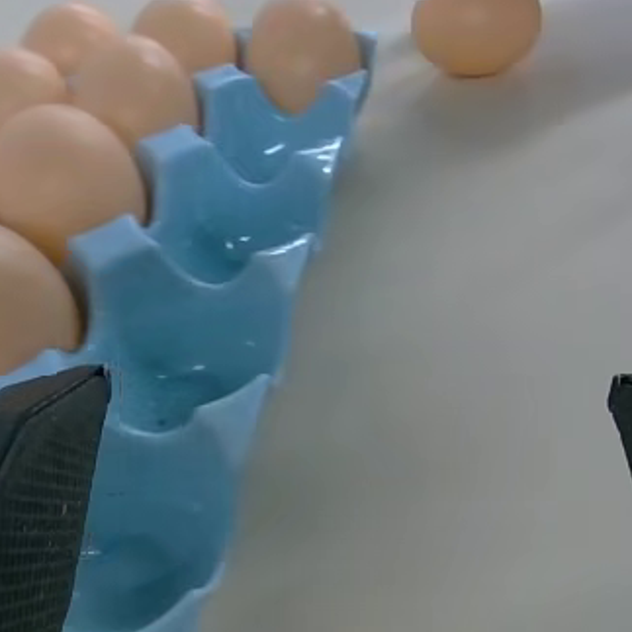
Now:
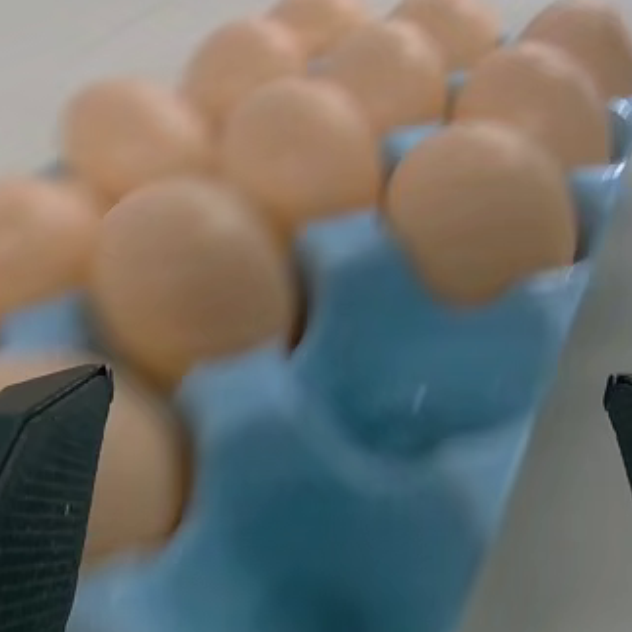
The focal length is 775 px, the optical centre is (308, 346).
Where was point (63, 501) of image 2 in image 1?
on the gripper
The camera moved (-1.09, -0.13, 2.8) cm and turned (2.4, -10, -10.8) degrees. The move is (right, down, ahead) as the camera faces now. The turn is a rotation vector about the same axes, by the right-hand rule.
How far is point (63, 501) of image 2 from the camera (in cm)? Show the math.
In image 1: it moves with the camera, so can't triangulate
Estimated depth: about 8.4 cm
